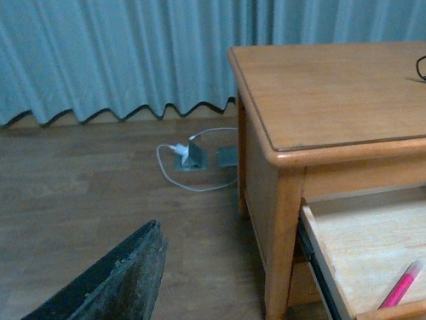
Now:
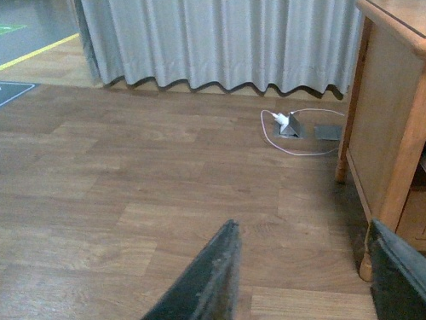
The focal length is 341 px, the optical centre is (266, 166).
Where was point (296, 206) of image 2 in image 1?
[202, 256]
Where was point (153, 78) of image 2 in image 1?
[31, 113]
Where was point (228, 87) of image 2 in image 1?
[121, 115]
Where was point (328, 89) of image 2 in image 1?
[229, 101]
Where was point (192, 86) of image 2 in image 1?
[80, 119]
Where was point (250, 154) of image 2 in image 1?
[150, 198]
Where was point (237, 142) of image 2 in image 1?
[135, 184]
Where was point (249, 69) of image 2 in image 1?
[142, 91]
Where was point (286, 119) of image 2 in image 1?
[186, 149]
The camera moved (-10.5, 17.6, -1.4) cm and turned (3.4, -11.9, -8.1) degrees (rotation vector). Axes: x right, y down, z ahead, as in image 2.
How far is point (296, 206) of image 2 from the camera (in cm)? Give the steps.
Same point in image 1: (202, 256)
Lens distortion: small
Without the rotation = (202, 256) rotated by (-3.4, 11.9, 8.1) degrees = (260, 271)
Parallax in y = 271 - 206 = 65 px
Pixels from centre = 271 - 166 = 105 px
Depth = (focal length * move down - pixels from centre * move ahead) / parallax = (341 * 17.6 - 105 * (-1.4)) / 65 = (6001.6 - (-147)) / 65 = 6148.6 / 65 = 94.6 cm
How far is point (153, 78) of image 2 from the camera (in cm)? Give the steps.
Same point in image 1: (31, 113)
Lens distortion: small
Without the rotation = (31, 113) rotated by (-3.4, 11.9, 8.1) degrees = (132, 114)
Parallax in y = 114 - 78 = 36 px
Pixels from centre = 114 - 166 = -52 px
Depth = (focal length * move down - pixels from centre * move ahead) / parallax = (341 * 17.6 - (-52) * (-1.4)) / 36 = (6001.6 - 72.8) / 36 = 5928.8 / 36 = 164.7 cm
